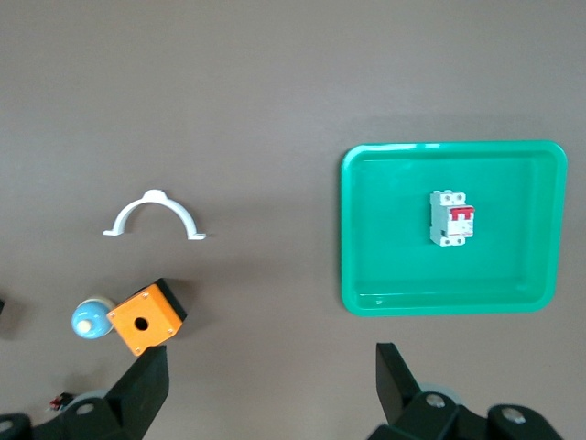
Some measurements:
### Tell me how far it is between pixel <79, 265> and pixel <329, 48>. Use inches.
about 20.2 inches

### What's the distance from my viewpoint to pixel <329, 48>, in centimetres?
about 51.2 centimetres

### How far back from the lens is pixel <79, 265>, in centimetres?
about 56.2 centimetres

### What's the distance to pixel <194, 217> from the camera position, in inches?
about 21.7 inches

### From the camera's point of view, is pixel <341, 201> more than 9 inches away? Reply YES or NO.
YES

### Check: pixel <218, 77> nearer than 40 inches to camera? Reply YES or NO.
YES

